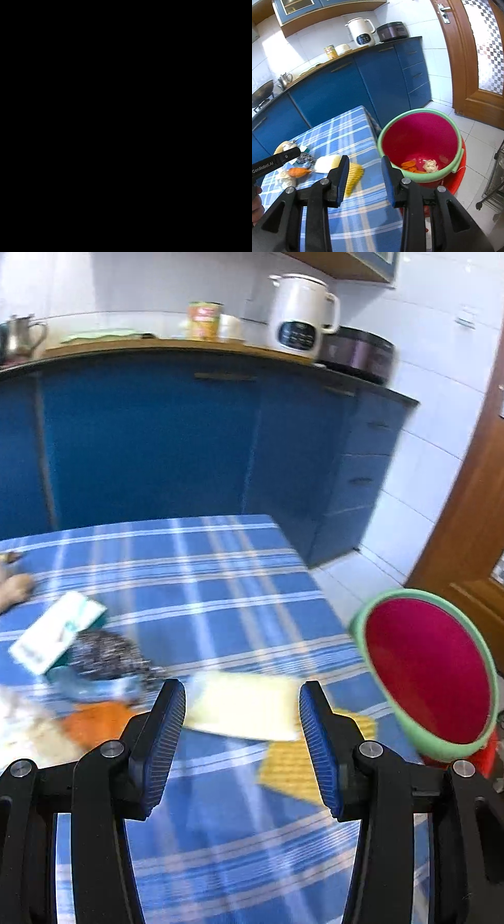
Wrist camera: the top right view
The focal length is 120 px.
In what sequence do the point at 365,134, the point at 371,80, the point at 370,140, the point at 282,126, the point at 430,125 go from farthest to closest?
the point at 371,80 > the point at 282,126 > the point at 430,125 > the point at 365,134 > the point at 370,140

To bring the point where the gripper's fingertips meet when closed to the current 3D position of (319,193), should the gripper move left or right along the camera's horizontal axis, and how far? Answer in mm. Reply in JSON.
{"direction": "left", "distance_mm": 24}

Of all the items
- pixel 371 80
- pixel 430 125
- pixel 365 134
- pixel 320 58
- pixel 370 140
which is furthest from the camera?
pixel 320 58

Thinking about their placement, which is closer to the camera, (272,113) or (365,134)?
(365,134)

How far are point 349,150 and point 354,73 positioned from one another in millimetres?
590

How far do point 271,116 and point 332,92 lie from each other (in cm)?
43.5

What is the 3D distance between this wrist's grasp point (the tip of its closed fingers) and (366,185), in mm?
129

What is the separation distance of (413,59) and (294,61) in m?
1.15

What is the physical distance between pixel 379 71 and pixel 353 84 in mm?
236

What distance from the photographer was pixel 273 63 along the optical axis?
68.8cm

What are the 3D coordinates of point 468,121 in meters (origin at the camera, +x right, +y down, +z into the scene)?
(0.895, -0.053, 0.925)

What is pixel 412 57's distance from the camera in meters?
0.96

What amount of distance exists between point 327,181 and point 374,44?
40.81 inches

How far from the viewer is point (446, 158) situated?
0.38 metres

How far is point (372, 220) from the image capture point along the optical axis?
0.527 ft

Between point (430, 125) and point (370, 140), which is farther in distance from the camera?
point (430, 125)

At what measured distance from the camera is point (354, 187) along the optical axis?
0.23 m

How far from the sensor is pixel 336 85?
2.285 ft

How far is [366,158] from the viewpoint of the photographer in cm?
28.5

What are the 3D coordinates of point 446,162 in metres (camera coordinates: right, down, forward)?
(0.270, 0.140, 0.394)

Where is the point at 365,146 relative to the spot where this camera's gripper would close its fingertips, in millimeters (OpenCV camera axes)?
(-20, 17, 191)

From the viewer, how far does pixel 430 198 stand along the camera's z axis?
64 millimetres

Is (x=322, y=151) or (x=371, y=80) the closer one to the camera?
(x=322, y=151)

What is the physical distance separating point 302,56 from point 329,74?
0.60 m

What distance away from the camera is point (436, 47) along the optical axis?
2.829ft

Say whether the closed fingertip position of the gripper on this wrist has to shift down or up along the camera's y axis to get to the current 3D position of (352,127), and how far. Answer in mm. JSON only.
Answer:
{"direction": "up", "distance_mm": 35}

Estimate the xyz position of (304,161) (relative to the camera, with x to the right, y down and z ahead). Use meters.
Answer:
(-0.230, 0.115, 0.315)
